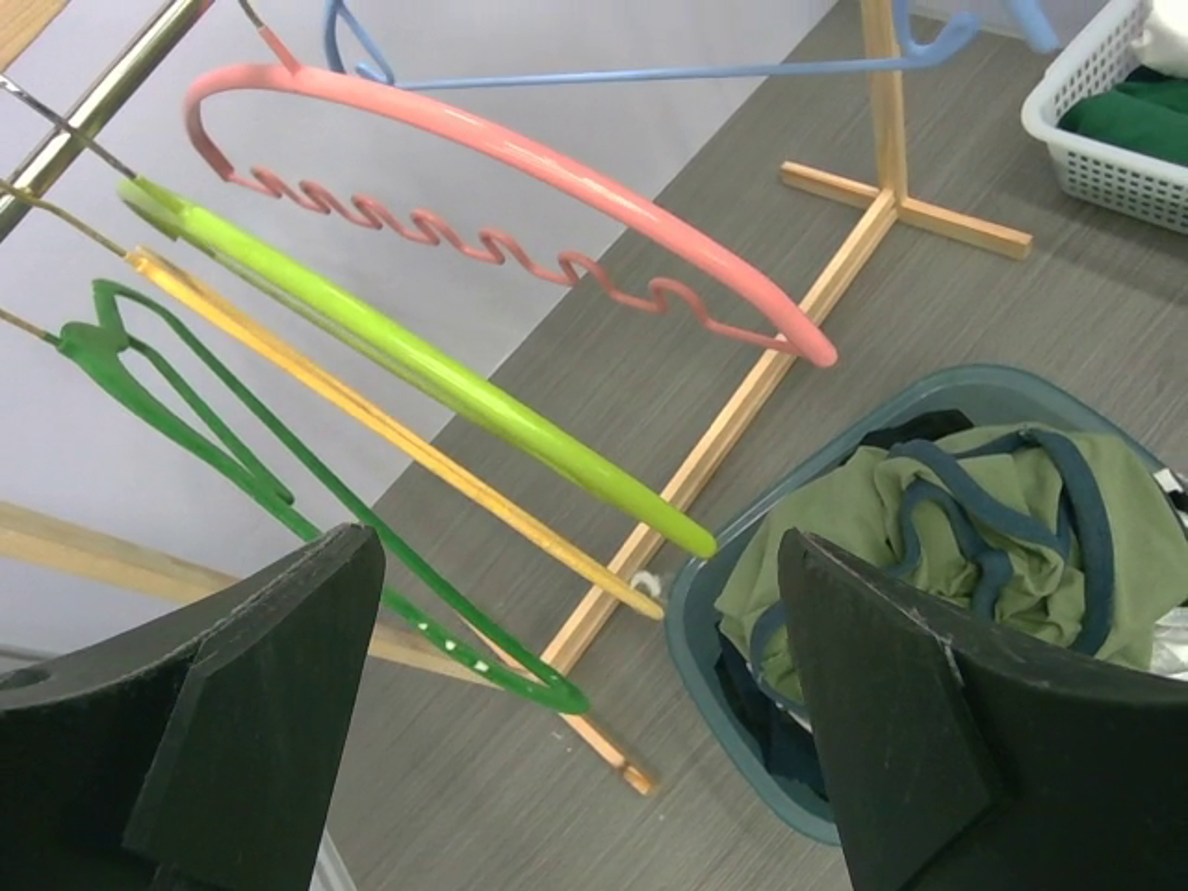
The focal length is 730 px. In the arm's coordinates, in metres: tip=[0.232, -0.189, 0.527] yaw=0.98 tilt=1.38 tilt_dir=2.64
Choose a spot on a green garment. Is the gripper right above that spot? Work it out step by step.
Green garment: at (851, 505)
Going straight down, the gripper lands at: (852, 755)
Gap right in the picture ≈ 0.038 m
Gap up in the picture ≈ 0.137 m
Picture right, in the arm's axes = (cos(yaw), sin(yaw)) = (cos(0.98), sin(0.98)) = (0.557, 0.830)
Picture up, in the arm's axes = (-sin(yaw), cos(yaw)) = (-0.830, 0.557)
Move = gap right × picture right + gap up × picture up = 0.038 × (0.557, 0.830) + 0.137 × (-0.830, 0.557) = (-0.093, 0.108) m
New position = tip + move = (0.232, -0.189) + (-0.093, 0.108) = (0.139, -0.081) m
Distance to move = √((-0.093)² + 0.108²) = 0.143 m
Lined up (within 0.02 m)? 0.143 ≥ 0.02, so no
